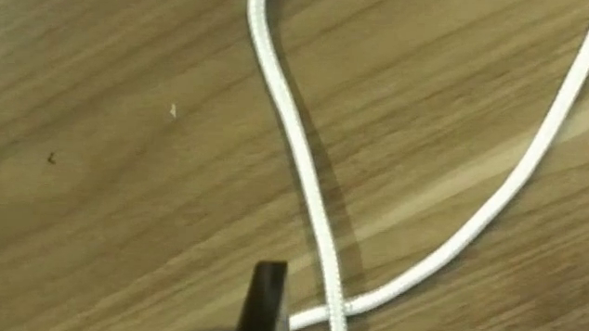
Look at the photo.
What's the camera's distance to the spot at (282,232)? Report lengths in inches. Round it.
10 inches
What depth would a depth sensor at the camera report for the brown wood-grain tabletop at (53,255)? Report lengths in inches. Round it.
11 inches
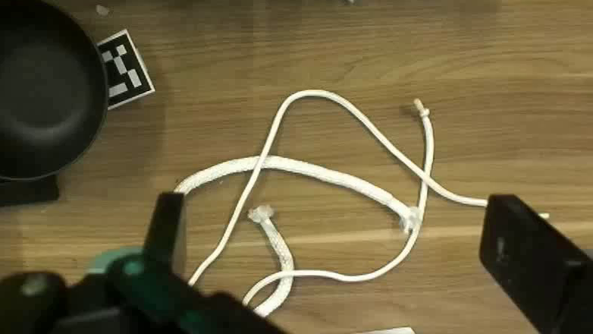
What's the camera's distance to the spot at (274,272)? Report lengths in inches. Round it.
25 inches
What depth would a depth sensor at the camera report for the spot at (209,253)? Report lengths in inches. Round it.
25 inches
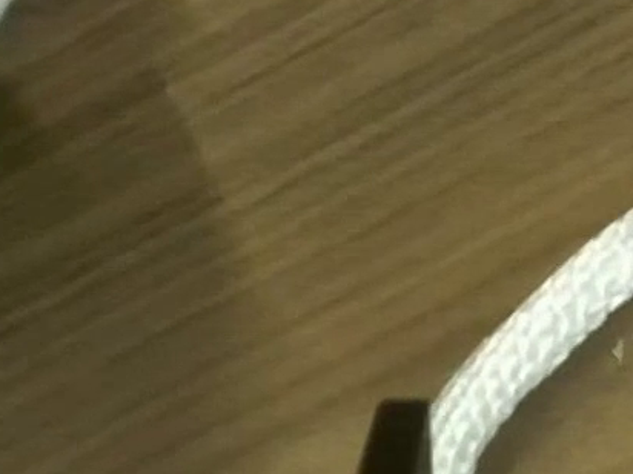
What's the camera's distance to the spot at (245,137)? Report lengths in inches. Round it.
9 inches
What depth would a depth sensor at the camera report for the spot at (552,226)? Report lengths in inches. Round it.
9 inches
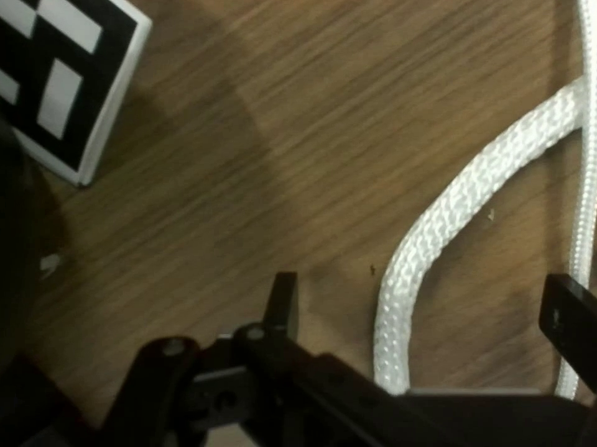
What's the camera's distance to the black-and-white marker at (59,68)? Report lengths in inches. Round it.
6 inches
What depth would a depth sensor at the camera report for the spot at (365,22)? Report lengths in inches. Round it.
6 inches
